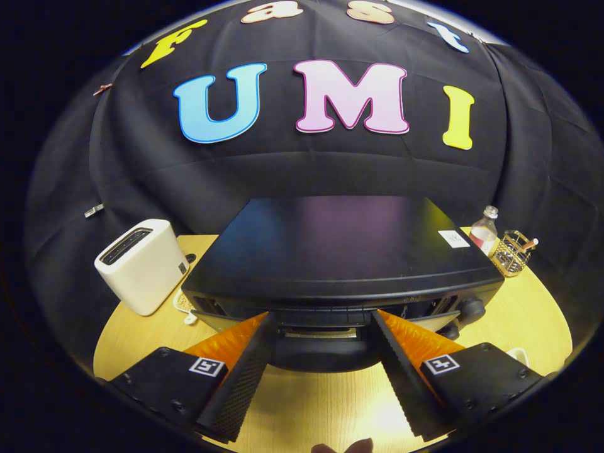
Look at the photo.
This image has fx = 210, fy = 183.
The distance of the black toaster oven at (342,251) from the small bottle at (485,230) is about 13.2 inches.
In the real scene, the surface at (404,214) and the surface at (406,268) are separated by 5.1 inches, point to point.
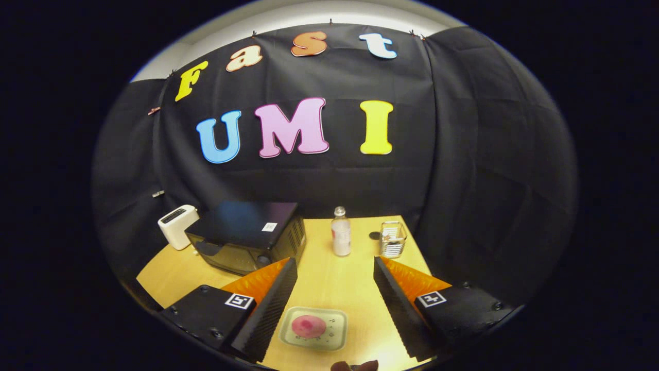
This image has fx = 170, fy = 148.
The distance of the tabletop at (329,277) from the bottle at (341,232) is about 6.4 inches.
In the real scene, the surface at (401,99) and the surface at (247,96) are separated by 31.4 inches, point to point.
